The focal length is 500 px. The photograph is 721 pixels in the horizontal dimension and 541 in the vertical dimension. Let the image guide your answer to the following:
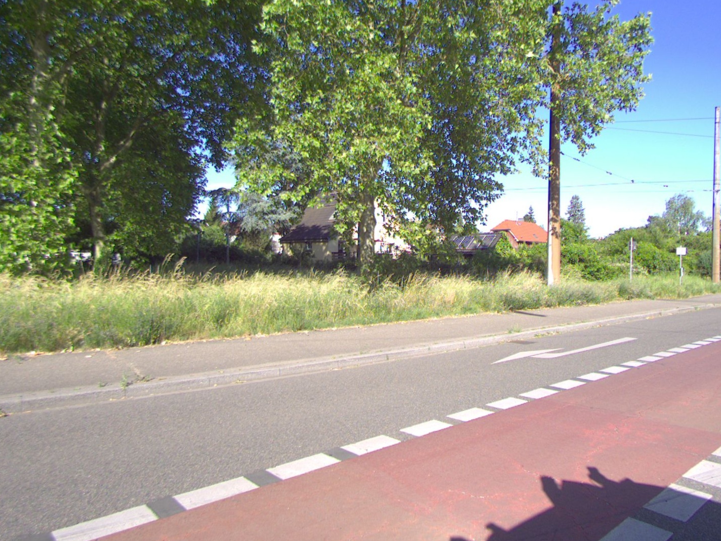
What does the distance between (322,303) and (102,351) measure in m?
4.63

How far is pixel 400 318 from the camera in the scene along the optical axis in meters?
11.8

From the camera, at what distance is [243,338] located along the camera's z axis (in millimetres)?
9014

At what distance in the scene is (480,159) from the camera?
17540 mm

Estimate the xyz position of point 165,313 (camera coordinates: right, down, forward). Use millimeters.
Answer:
(-3383, 710, 8754)

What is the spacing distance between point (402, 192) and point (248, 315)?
4.60 meters

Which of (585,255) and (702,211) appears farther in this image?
(702,211)

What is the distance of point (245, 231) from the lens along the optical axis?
174 ft

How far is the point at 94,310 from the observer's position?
819 centimetres

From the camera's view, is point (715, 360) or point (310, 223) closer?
point (715, 360)

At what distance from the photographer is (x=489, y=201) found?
56.1 feet

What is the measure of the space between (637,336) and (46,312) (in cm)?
1130

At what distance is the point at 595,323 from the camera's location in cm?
1300

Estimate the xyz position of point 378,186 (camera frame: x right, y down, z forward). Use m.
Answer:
(0.43, -1.93, 11.90)

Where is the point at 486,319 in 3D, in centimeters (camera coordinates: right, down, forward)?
(310, 116, 1231)

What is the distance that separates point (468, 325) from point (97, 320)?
7.43m

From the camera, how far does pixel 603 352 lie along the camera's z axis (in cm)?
878

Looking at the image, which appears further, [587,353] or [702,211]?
[702,211]

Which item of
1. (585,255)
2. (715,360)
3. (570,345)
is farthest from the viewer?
(585,255)

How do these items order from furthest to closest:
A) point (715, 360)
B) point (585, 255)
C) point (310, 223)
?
point (310, 223)
point (585, 255)
point (715, 360)

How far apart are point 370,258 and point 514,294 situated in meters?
4.77

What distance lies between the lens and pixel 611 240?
40072mm

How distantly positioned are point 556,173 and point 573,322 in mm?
8653
